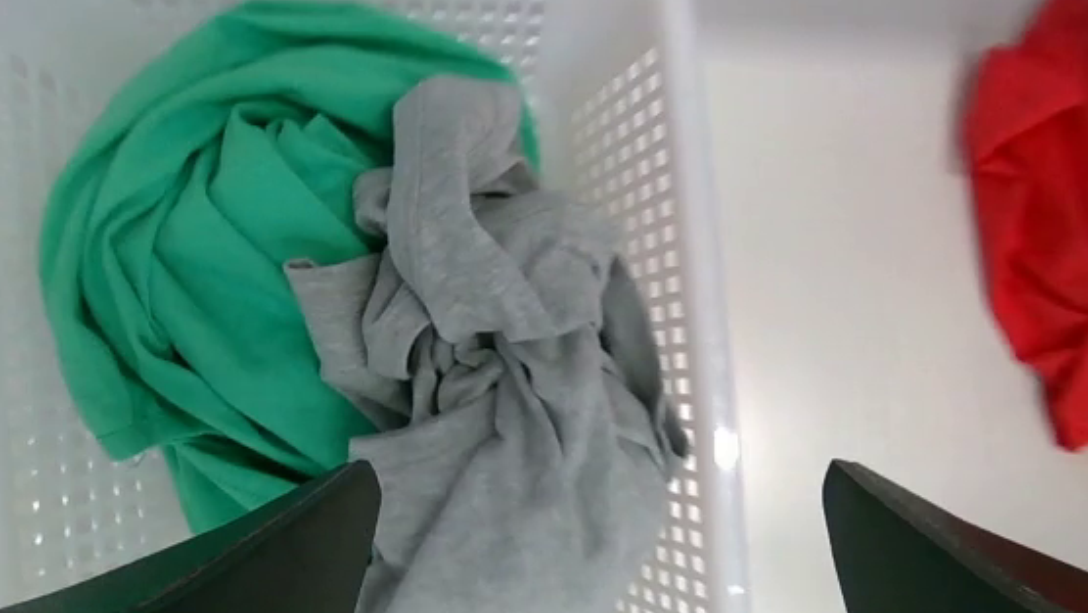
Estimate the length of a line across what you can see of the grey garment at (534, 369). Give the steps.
Physical size ≈ 12.1 cm
Opposite edges: (355, 402), (654, 347)
Size in the image = √((654 − 355)² + (402 − 347)²) = 304 px
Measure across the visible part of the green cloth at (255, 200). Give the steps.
Physical size ≈ 18.1 cm
Opposite edges: (158, 444), (335, 3)
Size in the image = √((335 − 158)² + (444 − 3)²) = 475 px
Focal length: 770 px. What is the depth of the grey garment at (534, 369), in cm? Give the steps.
Depth = focal length × physical size / size in the image = 770 × 12.1 / 304 = 30.6 cm
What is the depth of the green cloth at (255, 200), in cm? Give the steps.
Depth = focal length × physical size / size in the image = 770 × 18.1 / 475 = 29.3 cm
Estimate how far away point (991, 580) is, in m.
0.087
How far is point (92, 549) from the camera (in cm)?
29.0
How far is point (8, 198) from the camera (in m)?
0.256
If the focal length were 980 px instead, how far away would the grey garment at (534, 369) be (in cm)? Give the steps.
Depth = focal length × physical size / size in the image = 980 × 12.1 / 304 = 39.0 cm
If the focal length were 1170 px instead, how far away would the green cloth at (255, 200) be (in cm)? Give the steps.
Depth = focal length × physical size / size in the image = 1170 × 18.1 / 475 = 44.6 cm
